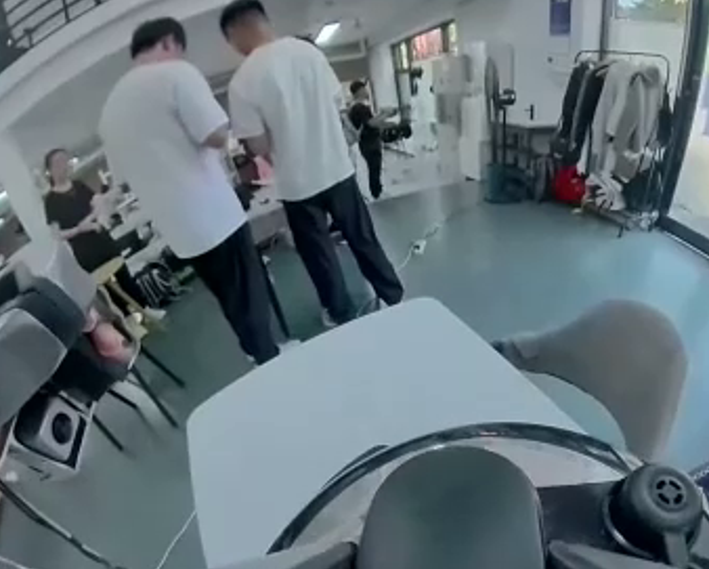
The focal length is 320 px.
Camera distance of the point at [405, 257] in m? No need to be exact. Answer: Roughly 3.1 m.
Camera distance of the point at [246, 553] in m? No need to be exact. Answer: Roughly 0.4 m.
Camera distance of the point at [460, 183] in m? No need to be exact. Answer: Roughly 4.8 m.
